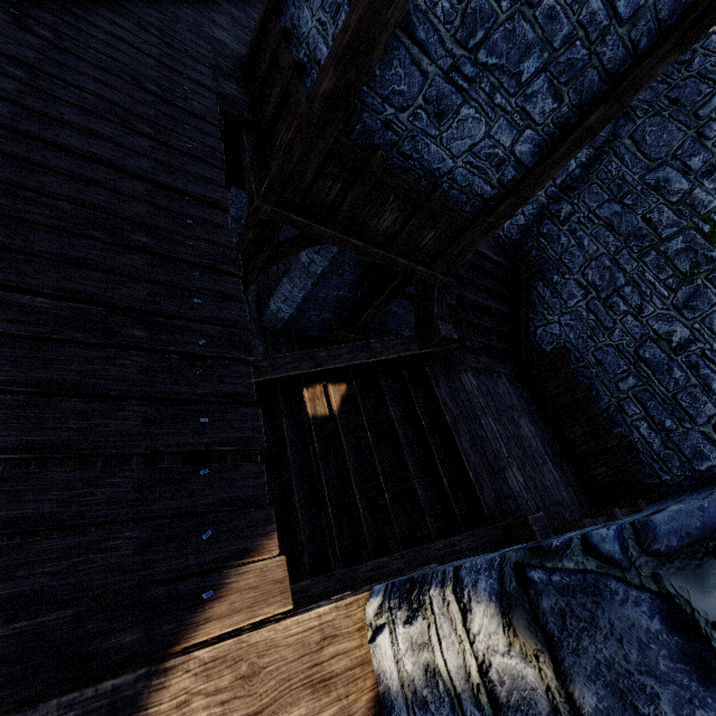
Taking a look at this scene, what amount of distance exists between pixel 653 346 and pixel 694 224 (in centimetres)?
217

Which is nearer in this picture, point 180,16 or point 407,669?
point 407,669

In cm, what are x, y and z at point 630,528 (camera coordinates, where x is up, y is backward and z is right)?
(-53, -112, 85)

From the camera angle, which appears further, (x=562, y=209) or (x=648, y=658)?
(x=562, y=209)

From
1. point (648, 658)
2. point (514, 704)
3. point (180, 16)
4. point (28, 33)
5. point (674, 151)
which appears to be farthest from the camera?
point (674, 151)

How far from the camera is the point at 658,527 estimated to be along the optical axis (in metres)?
1.06

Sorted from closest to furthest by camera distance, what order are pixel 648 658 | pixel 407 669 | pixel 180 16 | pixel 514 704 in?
1. pixel 648 658
2. pixel 514 704
3. pixel 407 669
4. pixel 180 16

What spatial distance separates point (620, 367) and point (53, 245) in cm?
823

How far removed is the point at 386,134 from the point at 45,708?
4.70 metres

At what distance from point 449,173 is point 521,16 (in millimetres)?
1517

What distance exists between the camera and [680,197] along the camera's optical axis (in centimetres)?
637

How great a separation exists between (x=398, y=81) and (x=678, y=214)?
19.7 feet

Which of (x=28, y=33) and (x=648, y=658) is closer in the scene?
(x=648, y=658)

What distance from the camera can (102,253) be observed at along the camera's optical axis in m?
2.22

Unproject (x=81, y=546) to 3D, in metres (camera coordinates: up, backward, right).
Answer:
(-0.75, -1.43, -1.10)

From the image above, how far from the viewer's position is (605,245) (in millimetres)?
7219

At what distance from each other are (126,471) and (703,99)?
9.92 meters

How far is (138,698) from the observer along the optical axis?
128 centimetres

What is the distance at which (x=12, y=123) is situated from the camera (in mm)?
2371

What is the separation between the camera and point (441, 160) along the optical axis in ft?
14.2

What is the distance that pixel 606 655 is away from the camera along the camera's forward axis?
1.06 metres

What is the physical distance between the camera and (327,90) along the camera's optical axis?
3297mm

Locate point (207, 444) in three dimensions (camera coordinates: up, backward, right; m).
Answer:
(-0.47, -1.94, -0.81)
